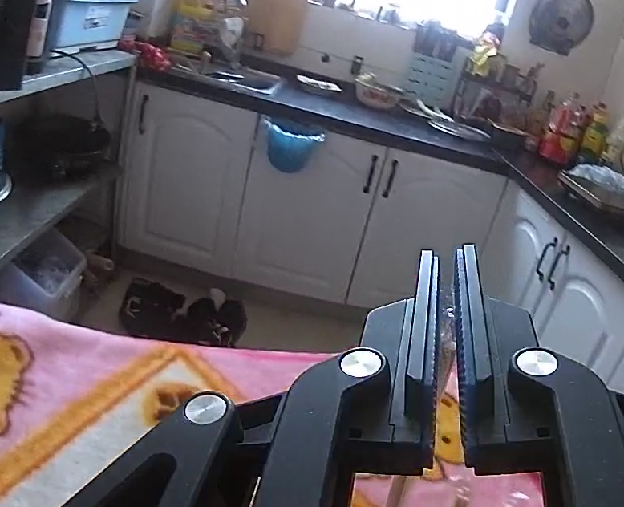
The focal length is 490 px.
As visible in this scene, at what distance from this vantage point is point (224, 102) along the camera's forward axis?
144.9cm

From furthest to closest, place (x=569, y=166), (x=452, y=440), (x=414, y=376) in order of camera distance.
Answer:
(x=569, y=166)
(x=452, y=440)
(x=414, y=376)

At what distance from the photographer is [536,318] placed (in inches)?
47.61

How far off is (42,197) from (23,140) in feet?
0.70

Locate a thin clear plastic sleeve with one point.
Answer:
(449, 337)

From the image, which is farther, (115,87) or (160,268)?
(160,268)

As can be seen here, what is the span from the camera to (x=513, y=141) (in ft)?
5.62

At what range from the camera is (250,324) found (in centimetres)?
168.5

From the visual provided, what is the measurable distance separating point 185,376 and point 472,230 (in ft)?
4.01

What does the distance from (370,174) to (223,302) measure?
0.67 metres

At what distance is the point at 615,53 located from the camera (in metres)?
1.75

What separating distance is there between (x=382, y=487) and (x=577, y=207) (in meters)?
0.96

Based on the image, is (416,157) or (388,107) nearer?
(416,157)

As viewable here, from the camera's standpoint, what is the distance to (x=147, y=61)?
1381 millimetres

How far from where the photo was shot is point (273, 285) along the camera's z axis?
5.677 feet

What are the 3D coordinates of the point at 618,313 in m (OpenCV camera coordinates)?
(0.607, 0.148, 0.866)

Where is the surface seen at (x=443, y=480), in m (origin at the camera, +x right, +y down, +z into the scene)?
(0.138, 0.278, 0.536)

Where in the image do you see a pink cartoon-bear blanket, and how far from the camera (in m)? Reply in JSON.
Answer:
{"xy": [62, 403], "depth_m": 0.508}

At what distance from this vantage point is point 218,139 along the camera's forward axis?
149.9 centimetres
